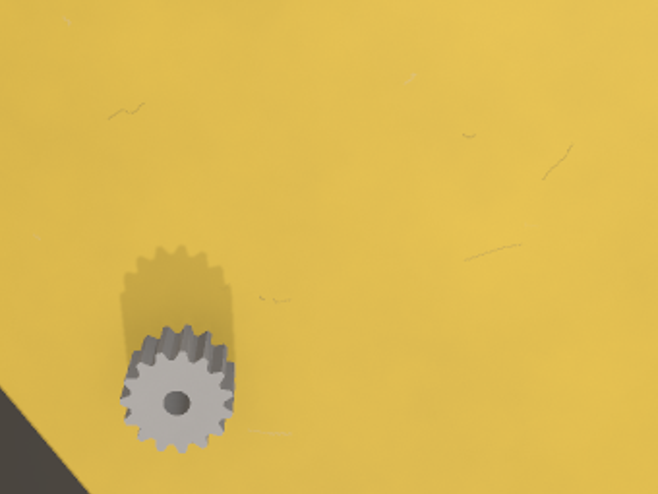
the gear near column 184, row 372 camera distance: 34.9 cm.
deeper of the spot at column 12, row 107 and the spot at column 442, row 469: The spot at column 442, row 469.
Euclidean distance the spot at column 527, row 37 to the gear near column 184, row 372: 16.7 cm.
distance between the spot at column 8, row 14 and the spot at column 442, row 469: 23.5 cm.
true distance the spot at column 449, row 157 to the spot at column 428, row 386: 9.0 cm.
